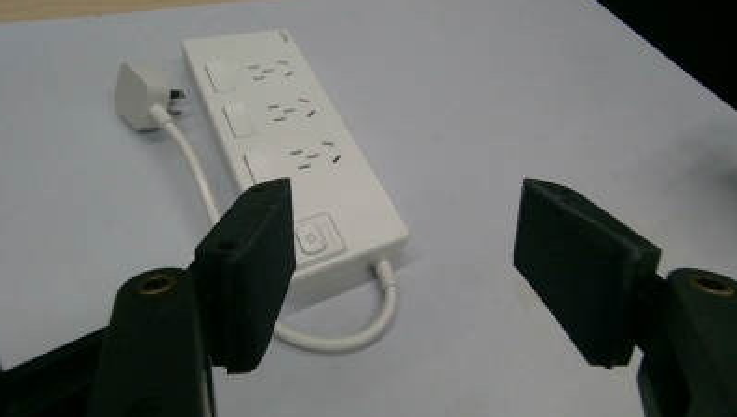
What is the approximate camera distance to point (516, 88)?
0.390 meters

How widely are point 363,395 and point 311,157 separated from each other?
5.81 inches

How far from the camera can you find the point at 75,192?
247 millimetres

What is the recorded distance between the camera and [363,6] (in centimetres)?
41.7

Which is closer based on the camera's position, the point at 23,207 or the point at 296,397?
the point at 296,397

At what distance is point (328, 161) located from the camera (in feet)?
0.873

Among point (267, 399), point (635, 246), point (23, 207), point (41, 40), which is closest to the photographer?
point (635, 246)

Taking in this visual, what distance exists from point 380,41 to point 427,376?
30.3cm

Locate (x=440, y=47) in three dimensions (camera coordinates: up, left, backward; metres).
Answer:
(0.162, -0.072, -0.401)

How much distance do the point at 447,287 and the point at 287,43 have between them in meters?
0.227

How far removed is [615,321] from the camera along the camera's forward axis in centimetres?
7.4

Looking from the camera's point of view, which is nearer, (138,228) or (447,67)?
(138,228)

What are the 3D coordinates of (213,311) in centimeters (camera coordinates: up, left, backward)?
(-1.9, 2.9, -7.5)

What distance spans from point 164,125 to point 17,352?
5.61 inches

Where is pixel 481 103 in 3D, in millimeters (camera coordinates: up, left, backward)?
(96, -103, -366)

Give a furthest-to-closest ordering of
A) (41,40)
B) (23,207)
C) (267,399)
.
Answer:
(41,40) → (23,207) → (267,399)

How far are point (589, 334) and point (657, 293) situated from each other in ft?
0.050

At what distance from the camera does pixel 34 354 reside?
19.8 centimetres

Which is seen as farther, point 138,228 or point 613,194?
point 613,194

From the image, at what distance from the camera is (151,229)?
243mm

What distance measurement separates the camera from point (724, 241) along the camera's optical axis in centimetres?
33.6

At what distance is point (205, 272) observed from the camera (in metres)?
0.075

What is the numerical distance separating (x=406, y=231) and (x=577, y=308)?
0.165m
